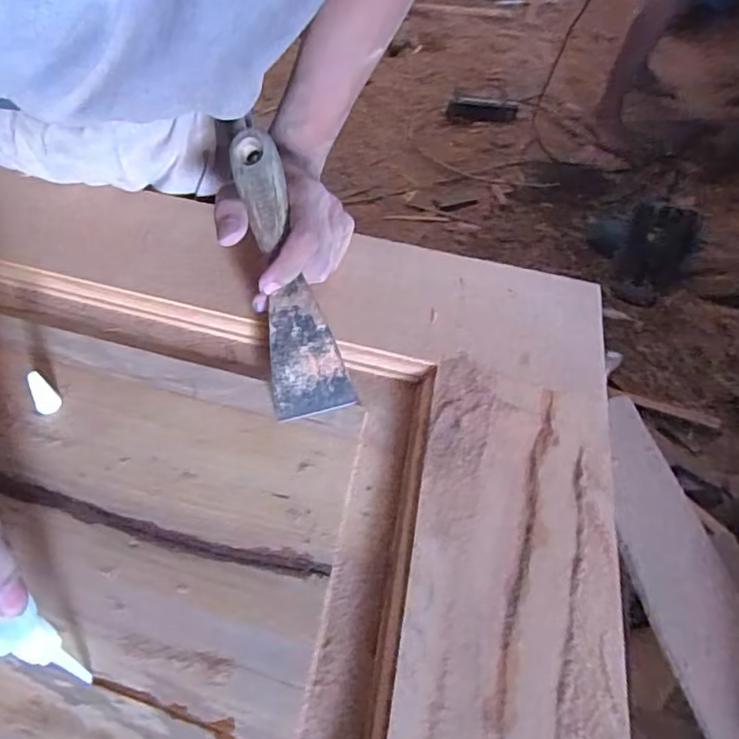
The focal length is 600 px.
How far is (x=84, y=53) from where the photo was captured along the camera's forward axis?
0.273 meters

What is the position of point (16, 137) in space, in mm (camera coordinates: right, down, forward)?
(-247, -163, 373)

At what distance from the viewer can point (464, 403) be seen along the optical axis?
1.240 feet

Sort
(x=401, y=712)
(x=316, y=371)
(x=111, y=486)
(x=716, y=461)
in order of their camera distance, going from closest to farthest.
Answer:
(x=401, y=712), (x=111, y=486), (x=316, y=371), (x=716, y=461)

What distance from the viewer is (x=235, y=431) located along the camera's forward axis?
354 millimetres

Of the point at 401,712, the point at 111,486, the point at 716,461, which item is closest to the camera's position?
the point at 401,712

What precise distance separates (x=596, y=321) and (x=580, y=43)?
2322mm

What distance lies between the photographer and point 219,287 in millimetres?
400

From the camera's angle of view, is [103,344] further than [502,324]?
No

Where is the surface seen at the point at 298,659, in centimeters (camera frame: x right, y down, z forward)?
(-3.6, 13.6, 29.4)

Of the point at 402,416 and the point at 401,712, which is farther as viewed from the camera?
the point at 402,416

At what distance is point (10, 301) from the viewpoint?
1.244ft

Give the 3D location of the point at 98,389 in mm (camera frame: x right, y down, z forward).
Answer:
(-169, 12, 352)

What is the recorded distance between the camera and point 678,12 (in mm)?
2225

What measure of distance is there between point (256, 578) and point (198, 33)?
0.881 feet

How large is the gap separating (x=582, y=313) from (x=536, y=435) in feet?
0.357

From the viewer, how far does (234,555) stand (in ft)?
1.034

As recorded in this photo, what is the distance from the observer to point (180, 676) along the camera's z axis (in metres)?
0.280

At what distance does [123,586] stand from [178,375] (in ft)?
0.419

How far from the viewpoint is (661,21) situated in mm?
2250

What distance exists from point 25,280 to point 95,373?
10.0 cm

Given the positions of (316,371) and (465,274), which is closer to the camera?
(316,371)

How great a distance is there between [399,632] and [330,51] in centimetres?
37.2
